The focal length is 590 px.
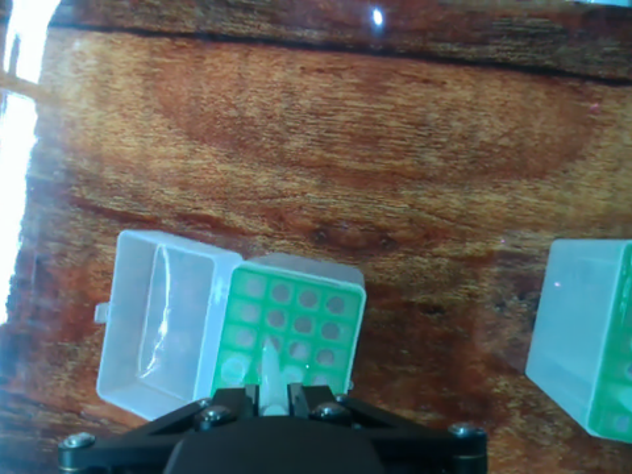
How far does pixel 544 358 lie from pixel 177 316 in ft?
0.988

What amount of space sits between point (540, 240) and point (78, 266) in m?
0.396

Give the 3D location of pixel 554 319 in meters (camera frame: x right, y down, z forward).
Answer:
(0.184, 0.063, 0.472)

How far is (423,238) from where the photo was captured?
512 mm

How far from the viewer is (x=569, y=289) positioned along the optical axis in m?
0.457

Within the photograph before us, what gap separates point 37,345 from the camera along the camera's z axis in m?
0.510

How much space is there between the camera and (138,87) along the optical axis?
503 mm

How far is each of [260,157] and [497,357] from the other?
264 millimetres

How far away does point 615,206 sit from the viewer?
51.3cm

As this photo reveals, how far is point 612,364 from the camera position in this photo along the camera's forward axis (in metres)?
0.387

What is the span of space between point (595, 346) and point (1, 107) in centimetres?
49.9

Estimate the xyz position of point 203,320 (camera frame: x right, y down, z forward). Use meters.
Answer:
(-0.097, 0.072, 0.508)

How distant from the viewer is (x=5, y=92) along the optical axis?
0.502 meters

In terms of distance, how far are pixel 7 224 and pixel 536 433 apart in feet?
1.603

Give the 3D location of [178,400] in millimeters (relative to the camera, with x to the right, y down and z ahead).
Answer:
(-118, 141, 508)

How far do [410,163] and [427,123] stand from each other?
3.7cm

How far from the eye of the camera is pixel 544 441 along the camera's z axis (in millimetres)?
519

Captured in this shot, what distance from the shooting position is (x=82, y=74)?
502 millimetres
